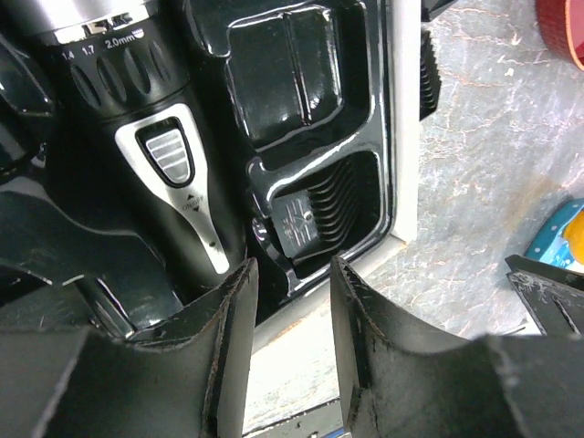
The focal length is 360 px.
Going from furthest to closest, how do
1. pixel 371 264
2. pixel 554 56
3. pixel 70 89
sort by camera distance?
pixel 554 56
pixel 371 264
pixel 70 89

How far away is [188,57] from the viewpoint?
0.354 feet

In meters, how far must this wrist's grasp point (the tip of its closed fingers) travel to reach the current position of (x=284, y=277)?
0.023

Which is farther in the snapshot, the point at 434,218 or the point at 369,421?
the point at 434,218

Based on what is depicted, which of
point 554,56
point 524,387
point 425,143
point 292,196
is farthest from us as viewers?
point 554,56

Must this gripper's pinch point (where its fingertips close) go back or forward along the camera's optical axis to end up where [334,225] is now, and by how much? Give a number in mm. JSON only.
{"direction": "forward", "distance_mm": 23}

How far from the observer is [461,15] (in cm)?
23.0

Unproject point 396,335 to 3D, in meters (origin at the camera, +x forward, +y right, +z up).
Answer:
(0.071, 0.020, -0.023)

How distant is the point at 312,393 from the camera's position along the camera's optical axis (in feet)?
1.133

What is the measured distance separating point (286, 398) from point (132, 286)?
24.5 centimetres

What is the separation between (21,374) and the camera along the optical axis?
1.24 inches

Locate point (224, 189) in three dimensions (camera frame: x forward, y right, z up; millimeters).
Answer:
(134, -27, 12)

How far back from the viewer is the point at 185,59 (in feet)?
0.352

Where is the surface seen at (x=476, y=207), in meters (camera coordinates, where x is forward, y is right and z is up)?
(0.368, 0.186, 0.013)

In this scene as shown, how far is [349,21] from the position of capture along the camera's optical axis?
0.130 meters

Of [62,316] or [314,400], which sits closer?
[62,316]

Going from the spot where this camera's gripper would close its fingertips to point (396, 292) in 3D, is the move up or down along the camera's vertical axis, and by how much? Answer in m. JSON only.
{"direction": "down", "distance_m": 0.052}

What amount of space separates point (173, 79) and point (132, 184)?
0.035 meters

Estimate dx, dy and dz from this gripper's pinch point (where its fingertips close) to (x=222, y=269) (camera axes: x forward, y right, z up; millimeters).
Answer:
(2, -30, -2)

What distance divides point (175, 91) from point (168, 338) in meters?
0.072

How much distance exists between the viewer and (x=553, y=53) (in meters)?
0.318

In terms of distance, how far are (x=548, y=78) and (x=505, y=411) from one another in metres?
0.405

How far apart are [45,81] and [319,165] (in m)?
0.095

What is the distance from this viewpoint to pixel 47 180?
3.95 inches

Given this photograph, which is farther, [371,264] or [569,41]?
[569,41]

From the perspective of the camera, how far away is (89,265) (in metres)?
0.113

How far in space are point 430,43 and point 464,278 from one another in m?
0.310
